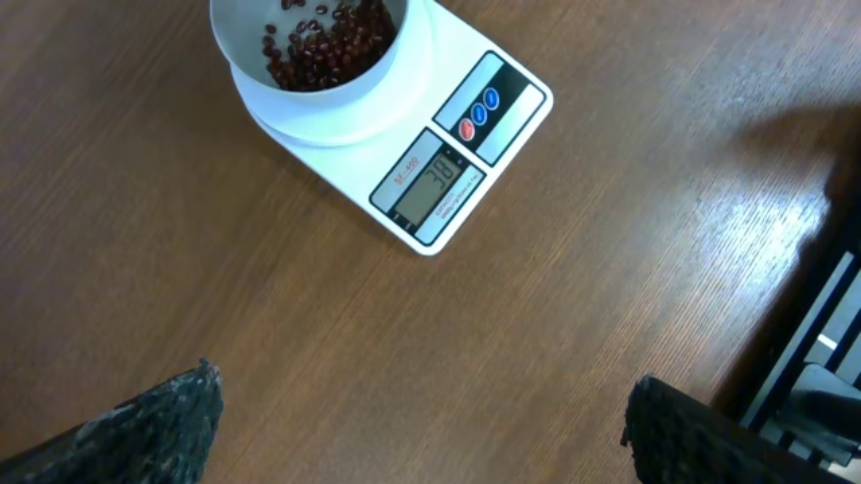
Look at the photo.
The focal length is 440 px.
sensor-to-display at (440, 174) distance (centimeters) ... 31.2
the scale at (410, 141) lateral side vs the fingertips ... left
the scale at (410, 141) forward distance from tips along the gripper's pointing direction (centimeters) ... 24.0
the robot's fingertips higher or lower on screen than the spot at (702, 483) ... higher
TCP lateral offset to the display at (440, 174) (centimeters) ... 0.7 right
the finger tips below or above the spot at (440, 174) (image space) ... below
